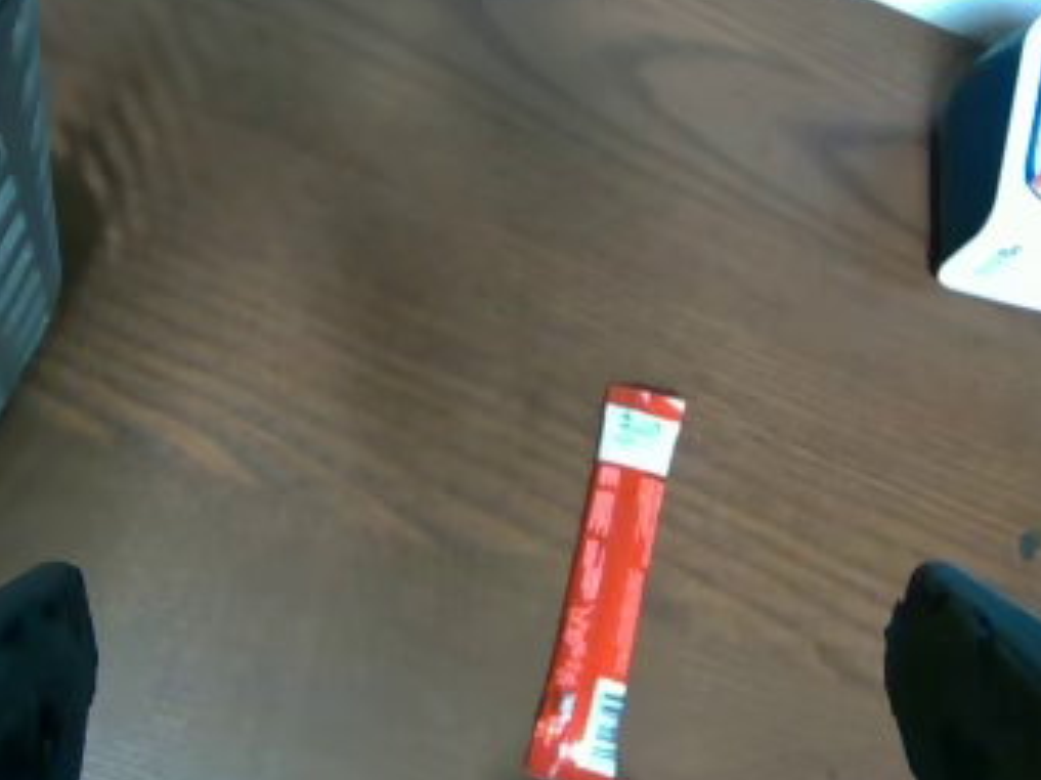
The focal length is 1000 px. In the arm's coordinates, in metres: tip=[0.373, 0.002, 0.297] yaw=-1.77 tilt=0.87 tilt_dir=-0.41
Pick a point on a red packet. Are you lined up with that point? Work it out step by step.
Red packet: at (575, 741)
Going straight down, the gripper lands at: (279, 648)
Offset right in the picture ≈ 0.113 m
Offset up in the picture ≈ -0.031 m
Picture right, in the arm's axes = (cos(yaw), sin(yaw)) = (cos(-1.77), sin(-1.77)) = (-0.198, -0.980)
Picture up, in the arm's axes = (-sin(yaw), cos(yaw)) = (0.980, -0.198)
Move = offset right × picture right + offset up × picture up = 0.113 × (-0.198, -0.980) + (-0.031) × (0.980, -0.198) = (-0.053, -0.105) m
New position = tip + move = (0.373, 0.002) + (-0.053, -0.105) = (0.320, -0.103) m
Length of the move = √((-0.053)² + (-0.105)²) = 0.118 m
Lined up (within 0.02 m)? 0.118 ≥ 0.02, so no
